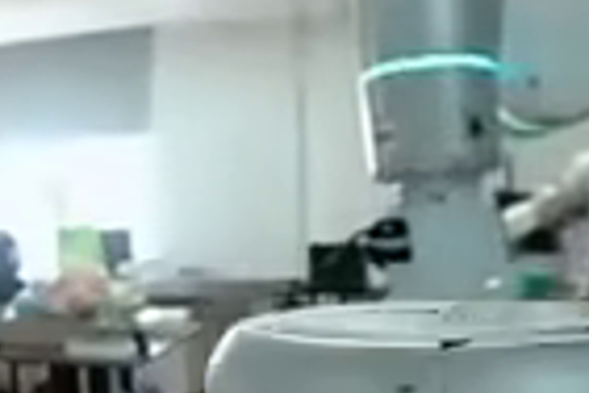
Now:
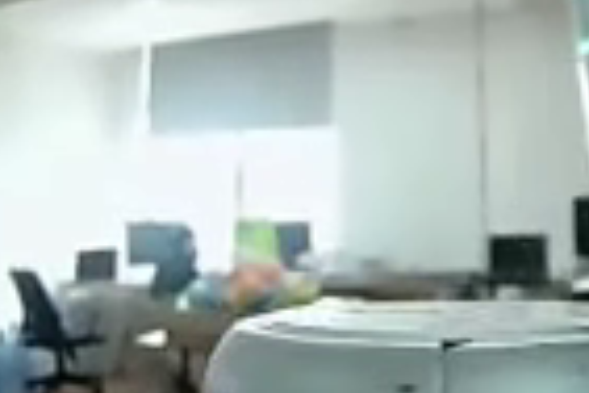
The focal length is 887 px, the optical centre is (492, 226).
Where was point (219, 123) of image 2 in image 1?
[39, 129]
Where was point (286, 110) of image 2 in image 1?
[106, 116]
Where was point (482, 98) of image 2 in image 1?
[302, 105]
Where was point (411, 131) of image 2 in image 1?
[232, 138]
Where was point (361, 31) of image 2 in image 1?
[183, 36]
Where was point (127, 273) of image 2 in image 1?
out of view
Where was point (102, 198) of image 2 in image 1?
out of view
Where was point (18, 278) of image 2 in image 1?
out of view
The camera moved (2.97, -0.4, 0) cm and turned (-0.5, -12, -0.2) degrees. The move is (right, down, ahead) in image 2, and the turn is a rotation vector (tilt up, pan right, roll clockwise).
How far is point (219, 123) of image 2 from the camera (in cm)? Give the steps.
Match in image 1: (39, 129)
Lens distortion: too large to triangulate
Estimated depth ≈ 532.5 cm
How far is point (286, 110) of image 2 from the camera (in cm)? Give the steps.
Match in image 1: (106, 116)
Lens distortion: too large to triangulate
Estimated depth ≈ 526.2 cm
